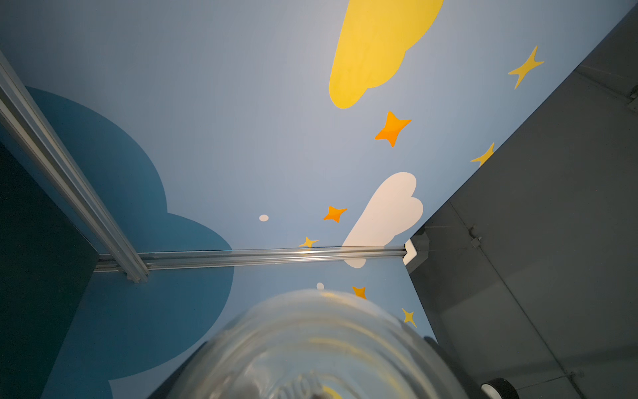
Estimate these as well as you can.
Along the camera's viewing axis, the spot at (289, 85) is 33.7 cm out.
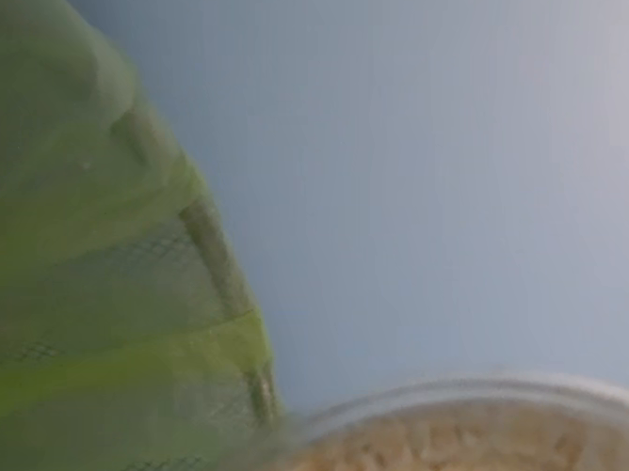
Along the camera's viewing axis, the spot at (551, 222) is 35.7 cm out.
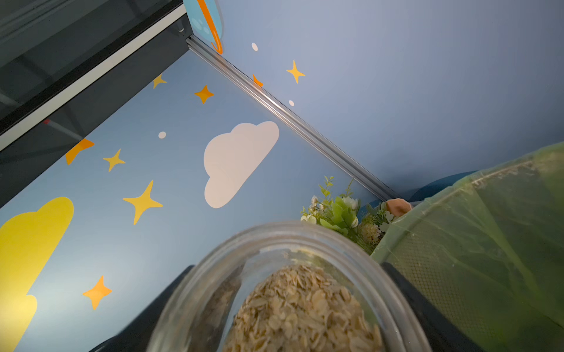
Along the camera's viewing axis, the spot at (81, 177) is 53.1 cm out.
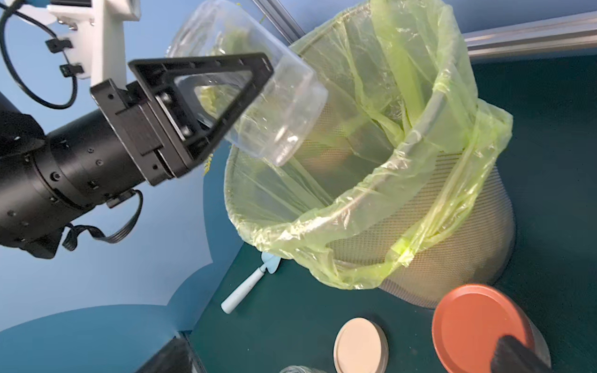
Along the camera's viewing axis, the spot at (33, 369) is 68.4 cm out.
